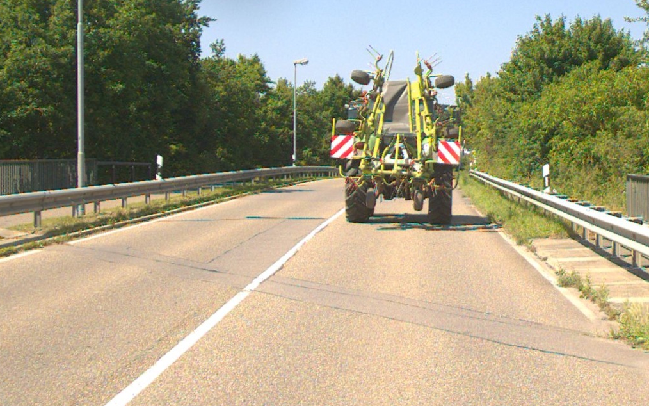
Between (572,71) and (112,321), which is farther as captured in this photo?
(572,71)

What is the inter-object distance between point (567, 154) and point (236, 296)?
2229 centimetres

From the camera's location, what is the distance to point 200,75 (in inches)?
2143

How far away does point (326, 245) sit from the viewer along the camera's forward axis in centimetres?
1691

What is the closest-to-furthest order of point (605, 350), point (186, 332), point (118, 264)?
1. point (605, 350)
2. point (186, 332)
3. point (118, 264)

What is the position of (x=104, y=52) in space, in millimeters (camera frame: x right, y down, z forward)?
(-7102, -4666, 34130)

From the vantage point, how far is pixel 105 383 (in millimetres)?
6946

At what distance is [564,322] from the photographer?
9522 mm

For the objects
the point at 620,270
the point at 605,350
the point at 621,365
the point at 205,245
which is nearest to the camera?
the point at 621,365

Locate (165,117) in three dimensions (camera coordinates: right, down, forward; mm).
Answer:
(-7802, -4054, 51866)

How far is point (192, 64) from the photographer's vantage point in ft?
169

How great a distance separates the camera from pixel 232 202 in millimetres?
30309

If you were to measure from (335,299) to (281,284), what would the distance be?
119cm

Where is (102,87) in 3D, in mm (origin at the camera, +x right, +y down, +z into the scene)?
(-7385, -3689, 35217)

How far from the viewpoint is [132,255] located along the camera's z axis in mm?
15035

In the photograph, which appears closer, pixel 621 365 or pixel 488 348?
pixel 621 365

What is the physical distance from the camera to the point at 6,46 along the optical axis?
32.5 meters

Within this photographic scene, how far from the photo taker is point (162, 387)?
22.4ft

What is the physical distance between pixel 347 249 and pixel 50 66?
1838cm

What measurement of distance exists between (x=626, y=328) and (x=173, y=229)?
12.5m

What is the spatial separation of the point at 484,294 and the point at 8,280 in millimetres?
5362

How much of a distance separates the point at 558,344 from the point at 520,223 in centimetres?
1179

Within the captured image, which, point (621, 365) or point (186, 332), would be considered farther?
point (186, 332)
